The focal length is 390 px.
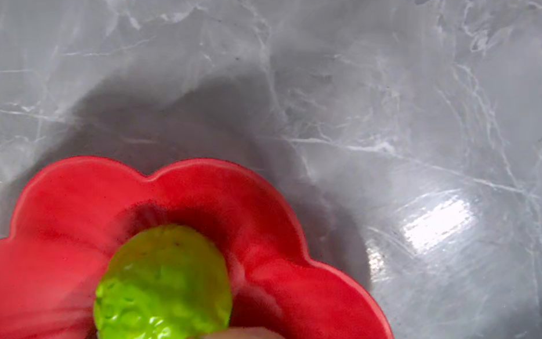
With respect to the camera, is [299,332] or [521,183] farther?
[299,332]

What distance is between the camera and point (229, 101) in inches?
8.97

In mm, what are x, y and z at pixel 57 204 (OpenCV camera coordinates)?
(-119, 18, 209)

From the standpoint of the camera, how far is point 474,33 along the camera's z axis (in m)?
0.208

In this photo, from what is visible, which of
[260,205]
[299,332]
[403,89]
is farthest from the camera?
[299,332]

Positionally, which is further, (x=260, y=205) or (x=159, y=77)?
(x=159, y=77)

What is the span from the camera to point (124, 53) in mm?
230

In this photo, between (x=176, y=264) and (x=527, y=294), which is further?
(x=527, y=294)

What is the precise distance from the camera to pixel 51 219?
0.702 feet

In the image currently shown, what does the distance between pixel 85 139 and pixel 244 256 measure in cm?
12.4

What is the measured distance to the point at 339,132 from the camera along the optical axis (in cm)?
22.4

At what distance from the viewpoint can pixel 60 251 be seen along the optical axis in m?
0.232

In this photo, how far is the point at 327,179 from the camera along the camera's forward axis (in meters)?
0.229

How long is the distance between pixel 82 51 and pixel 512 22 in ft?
0.787

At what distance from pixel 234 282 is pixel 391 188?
10.9cm

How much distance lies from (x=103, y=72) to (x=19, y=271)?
12.3 centimetres

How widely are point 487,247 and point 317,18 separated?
0.496 ft

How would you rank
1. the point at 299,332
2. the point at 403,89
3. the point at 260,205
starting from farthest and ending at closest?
1. the point at 299,332
2. the point at 403,89
3. the point at 260,205

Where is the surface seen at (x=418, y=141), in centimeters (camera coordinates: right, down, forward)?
(8.0, -1.4, 22.0)

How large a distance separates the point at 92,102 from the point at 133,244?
91 millimetres

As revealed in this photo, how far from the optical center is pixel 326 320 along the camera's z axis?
22.3cm

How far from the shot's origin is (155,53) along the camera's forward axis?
0.228 meters

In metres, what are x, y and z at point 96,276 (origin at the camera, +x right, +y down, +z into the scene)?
(-0.118, 0.067, 0.256)
